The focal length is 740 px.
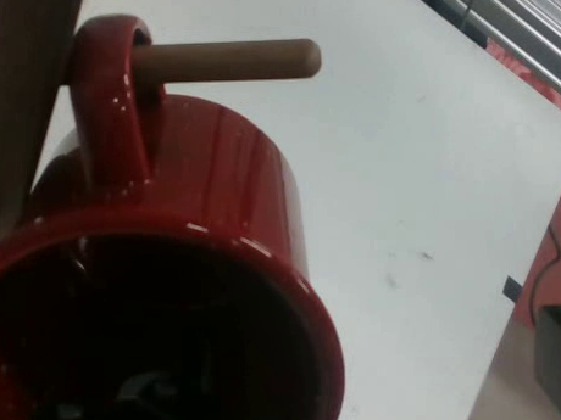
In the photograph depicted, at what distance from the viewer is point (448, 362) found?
51.5 cm

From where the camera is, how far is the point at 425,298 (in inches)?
20.91

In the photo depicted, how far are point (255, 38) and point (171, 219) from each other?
0.452 meters

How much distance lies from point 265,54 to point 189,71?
2.0cm

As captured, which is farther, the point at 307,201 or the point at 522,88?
the point at 522,88

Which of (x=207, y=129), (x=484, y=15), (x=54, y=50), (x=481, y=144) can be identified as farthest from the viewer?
(x=484, y=15)

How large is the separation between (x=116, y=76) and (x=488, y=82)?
0.549 metres

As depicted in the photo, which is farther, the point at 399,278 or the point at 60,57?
the point at 399,278

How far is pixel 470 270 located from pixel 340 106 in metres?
0.160

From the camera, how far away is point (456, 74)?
65.2cm

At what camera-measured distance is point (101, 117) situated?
0.169 m

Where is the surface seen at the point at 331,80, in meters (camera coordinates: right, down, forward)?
(0.041, -0.104, 0.591)

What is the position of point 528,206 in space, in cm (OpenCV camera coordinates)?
(20.3, -0.3, 61.4)

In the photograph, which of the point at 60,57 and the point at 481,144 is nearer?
the point at 60,57

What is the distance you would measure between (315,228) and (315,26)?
0.622 ft

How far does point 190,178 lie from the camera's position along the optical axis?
0.594 ft

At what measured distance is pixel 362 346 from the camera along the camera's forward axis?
1.621ft

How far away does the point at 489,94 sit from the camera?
0.658m

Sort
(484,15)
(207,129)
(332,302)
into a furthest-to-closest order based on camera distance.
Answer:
(484,15) > (332,302) > (207,129)

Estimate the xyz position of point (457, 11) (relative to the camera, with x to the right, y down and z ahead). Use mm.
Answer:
(205, -231, 857)

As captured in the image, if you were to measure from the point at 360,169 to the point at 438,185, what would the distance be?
0.226ft

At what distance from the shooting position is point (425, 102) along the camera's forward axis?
62.1cm

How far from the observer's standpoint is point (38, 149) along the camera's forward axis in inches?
7.76
